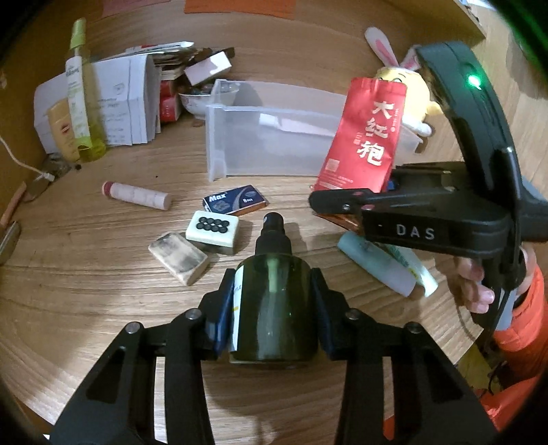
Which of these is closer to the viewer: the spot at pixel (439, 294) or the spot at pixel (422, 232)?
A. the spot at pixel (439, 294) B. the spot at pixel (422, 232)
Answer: B
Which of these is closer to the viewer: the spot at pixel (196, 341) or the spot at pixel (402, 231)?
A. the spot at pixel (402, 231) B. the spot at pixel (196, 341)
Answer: B
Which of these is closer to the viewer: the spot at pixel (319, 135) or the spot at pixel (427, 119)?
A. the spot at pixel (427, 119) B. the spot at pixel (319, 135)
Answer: B
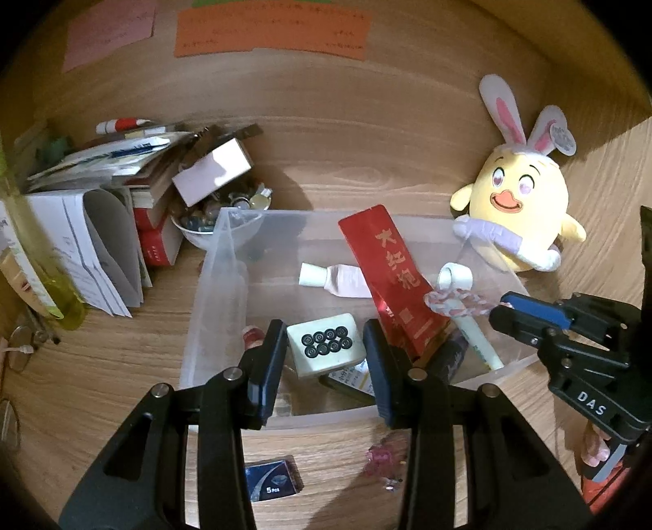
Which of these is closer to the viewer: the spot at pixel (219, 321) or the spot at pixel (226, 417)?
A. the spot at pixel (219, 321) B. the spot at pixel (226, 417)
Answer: B
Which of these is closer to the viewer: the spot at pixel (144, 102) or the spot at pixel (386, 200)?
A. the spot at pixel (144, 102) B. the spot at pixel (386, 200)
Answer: A
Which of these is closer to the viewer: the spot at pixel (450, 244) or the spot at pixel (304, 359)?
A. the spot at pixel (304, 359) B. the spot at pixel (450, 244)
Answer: A
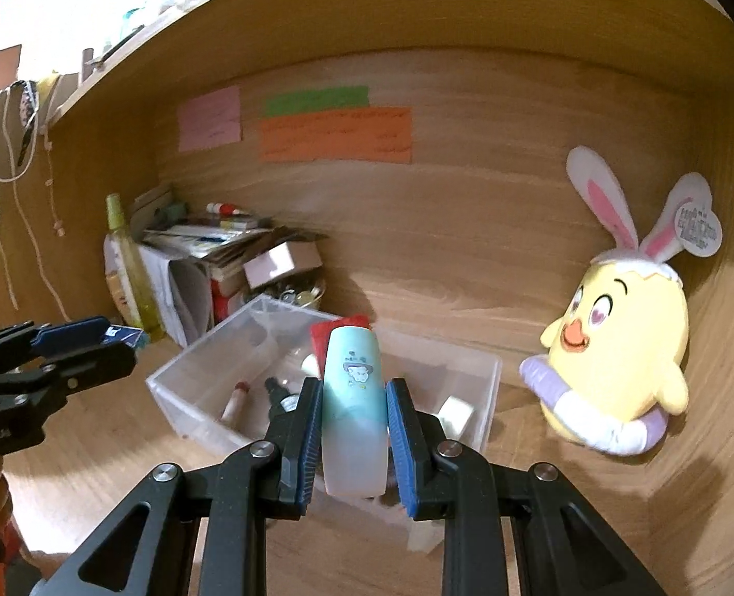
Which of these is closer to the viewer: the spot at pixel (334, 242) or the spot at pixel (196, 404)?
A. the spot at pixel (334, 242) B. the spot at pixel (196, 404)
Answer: B
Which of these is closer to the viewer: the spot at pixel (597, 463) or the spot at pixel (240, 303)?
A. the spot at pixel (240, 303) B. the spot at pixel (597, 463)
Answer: B
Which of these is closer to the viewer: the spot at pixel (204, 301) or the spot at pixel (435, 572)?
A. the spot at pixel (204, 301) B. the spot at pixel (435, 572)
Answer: B
